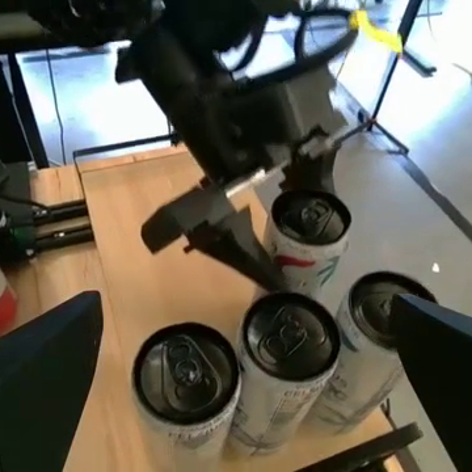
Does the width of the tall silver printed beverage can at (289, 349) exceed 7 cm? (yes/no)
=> No
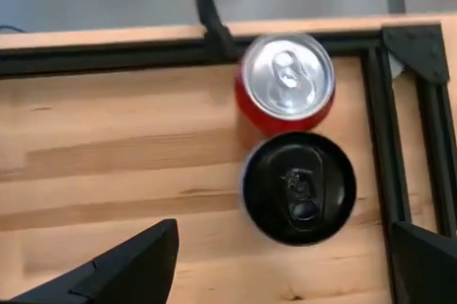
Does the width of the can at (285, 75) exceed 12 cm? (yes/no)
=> No
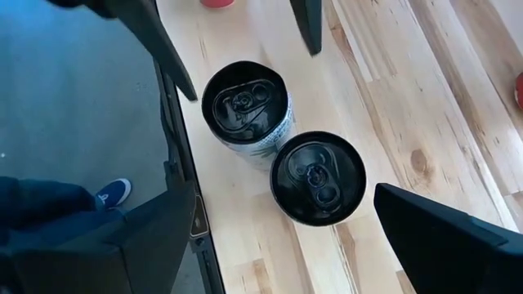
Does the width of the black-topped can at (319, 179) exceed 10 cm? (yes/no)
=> No
